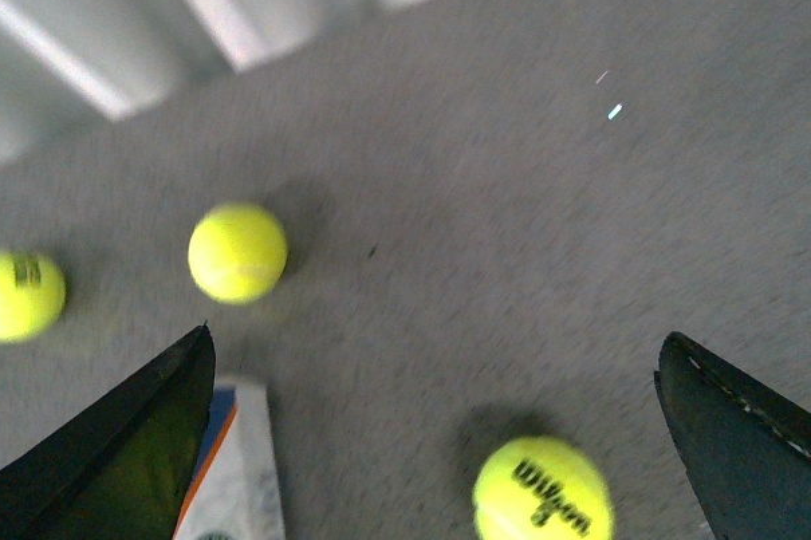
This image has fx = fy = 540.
| the tennis ball at [538, 489] relative offset (hand frame) | Right 0.07 meters, down 0.16 meters, forward 0.08 meters. |
